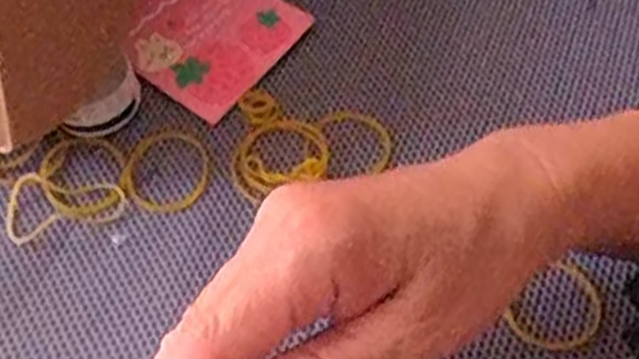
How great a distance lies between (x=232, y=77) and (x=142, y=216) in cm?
7.4

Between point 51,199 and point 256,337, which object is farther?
point 51,199

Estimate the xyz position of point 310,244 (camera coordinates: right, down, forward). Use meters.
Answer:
(-0.003, 0.016, 0.225)

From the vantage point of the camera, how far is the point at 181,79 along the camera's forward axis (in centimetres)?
37.4

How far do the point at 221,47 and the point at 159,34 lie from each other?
3.0cm

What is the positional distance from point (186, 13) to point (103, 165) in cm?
8.4

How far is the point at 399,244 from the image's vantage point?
0.23 meters

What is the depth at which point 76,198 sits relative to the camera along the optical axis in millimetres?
345

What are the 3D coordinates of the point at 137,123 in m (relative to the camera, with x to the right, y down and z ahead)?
(-0.076, -0.023, 0.362)

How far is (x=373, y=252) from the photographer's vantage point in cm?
23.0

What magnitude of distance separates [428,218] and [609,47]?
1.180 ft

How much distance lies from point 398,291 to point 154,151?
0.16 m

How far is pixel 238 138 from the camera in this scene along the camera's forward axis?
0.36m

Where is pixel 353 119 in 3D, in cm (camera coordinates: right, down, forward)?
(1.4, -2.5, 36.1)

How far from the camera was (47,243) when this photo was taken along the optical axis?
33.6 cm

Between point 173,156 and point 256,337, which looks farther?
point 173,156

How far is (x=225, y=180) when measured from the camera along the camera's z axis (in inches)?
13.81

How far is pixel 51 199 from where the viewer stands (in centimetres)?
34.3

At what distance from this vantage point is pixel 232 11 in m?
0.39

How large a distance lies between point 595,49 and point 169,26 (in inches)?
11.30

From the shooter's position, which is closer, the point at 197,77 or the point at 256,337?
the point at 256,337
